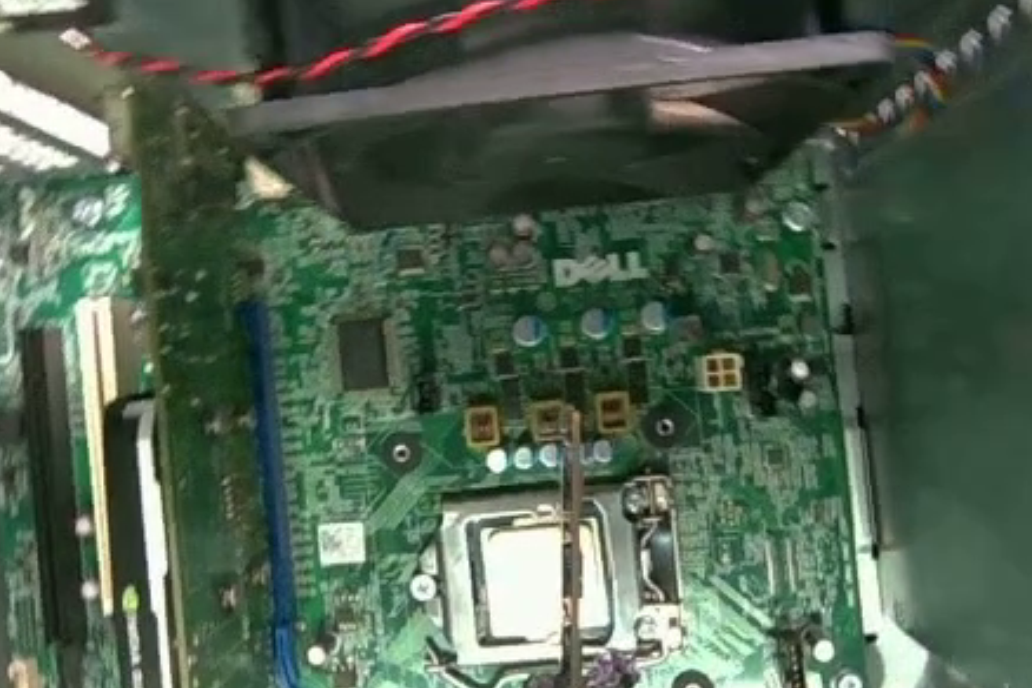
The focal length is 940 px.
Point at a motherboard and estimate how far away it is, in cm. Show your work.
Position in the image: (286, 434)
Opposite edges: (1, 504), (841, 428)
Size in pixels = √((841 - 1)² + (504 - 428)²) = 843 px
Real size ≈ 24.2 cm
Distance from the camera = focal length · real size / size in pixels = 940 · 24.2 / 843 = 27.0 cm
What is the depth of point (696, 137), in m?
0.184
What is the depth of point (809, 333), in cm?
26.3
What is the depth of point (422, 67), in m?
0.124
